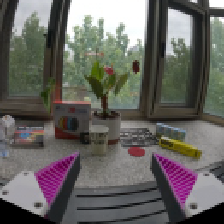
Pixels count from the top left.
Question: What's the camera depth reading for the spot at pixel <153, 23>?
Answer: 1024 millimeters

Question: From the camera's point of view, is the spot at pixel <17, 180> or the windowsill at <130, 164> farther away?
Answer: the windowsill at <130, 164>

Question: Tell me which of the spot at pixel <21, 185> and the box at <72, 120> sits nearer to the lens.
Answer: the spot at pixel <21, 185>

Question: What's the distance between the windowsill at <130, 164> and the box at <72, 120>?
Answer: 394 millimeters

